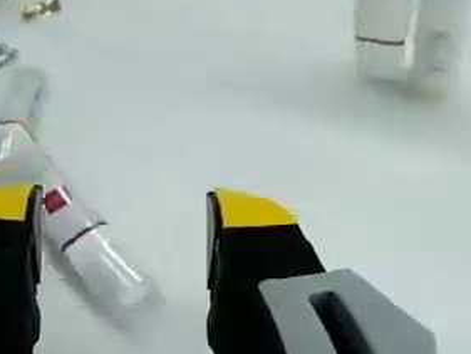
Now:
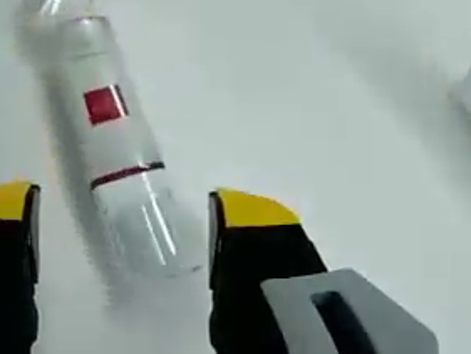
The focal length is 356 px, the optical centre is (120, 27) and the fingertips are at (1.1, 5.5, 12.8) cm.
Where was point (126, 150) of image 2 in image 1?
[77, 222]
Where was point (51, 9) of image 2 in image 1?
[4, 156]
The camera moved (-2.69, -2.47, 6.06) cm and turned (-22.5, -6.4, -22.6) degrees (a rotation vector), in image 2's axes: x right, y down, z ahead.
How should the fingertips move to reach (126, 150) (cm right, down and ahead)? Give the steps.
Same point in image 1: (77, 222)
Lens distortion: too large to triangulate
Estimated depth ≈ 12.0 cm
Right of the camera ≈ 0.2 cm
Down from the camera ≈ 4.3 cm
From the fingertips = (right, down, depth) − fingertips = (0.2, 4.3, 12.0) − (1.1, 5.5, 12.8) = (-0.9, -1.2, -0.8) cm
Between the fingers? maybe
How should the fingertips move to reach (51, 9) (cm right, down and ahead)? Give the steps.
Same point in image 1: (4, 156)
Lens distortion: too large to triangulate
Estimated depth ≈ 18.2 cm
Right of the camera = (x − centre x) × depth ÷ focal length = (51 − 120) × 18.2 ÷ 356 = -3.5 cm
Down from the camera = (y − centre y) × depth ÷ focal length = (9 − 27) × 18.2 ÷ 356 = -0.9 cm
From the fingertips = (right, down, depth) − fingertips = (-3.5, -0.9, 18.2) − (1.1, 5.5, 12.8) = (-4.6, -6.4, 5.4) cm
Between the fingers? no
